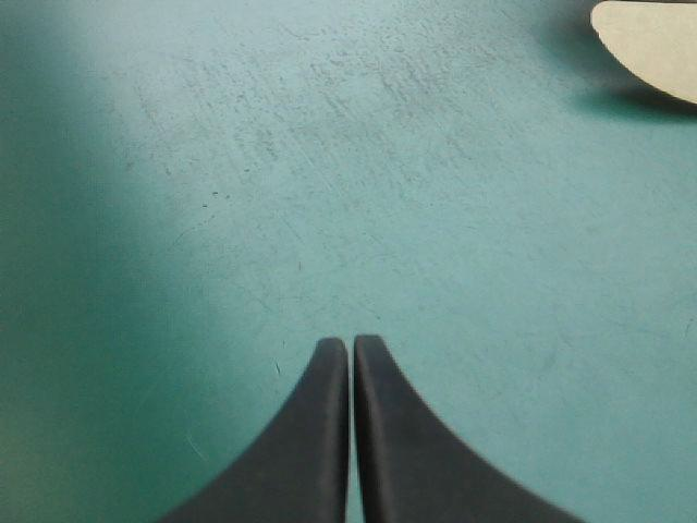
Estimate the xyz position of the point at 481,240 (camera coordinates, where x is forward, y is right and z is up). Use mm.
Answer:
(344, 88, -4)

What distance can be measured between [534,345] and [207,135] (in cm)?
28.9

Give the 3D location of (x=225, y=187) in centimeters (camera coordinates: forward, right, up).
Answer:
(39.1, -8.6, 3.4)

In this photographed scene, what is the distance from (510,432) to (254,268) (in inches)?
6.89

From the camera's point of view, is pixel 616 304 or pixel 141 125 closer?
pixel 616 304

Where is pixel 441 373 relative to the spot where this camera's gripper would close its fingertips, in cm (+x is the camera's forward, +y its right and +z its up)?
(16.9, 5.0, -4.3)

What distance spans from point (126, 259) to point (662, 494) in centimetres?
32.2

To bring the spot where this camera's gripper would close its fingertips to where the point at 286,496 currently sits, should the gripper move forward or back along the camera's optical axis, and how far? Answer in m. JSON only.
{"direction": "back", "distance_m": 0.057}

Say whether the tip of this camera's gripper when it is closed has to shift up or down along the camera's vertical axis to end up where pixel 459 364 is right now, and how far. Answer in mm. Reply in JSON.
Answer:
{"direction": "down", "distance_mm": 39}

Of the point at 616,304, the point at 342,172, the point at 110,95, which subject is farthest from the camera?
the point at 110,95

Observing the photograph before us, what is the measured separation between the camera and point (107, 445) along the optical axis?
0.910ft

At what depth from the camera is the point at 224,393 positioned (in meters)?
0.290

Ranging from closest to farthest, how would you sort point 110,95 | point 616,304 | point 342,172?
point 616,304 < point 342,172 < point 110,95

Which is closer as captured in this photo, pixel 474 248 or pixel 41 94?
pixel 474 248

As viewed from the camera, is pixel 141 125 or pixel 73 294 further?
pixel 141 125

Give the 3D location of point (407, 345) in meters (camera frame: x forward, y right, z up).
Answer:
(0.300, 0.035, -0.062)

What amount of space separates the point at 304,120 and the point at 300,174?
0.064m

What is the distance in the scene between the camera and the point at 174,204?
0.384 meters

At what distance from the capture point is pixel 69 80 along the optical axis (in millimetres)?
498

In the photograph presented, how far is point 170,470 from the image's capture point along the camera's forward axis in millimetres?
267

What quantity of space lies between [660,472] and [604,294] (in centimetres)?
9.8

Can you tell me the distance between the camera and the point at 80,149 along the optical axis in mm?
431

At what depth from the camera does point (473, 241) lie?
34.4 centimetres

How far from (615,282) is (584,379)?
2.70 inches

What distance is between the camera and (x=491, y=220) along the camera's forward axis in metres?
0.354

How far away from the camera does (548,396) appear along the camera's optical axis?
0.277m

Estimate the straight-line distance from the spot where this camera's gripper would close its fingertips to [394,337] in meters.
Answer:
0.188
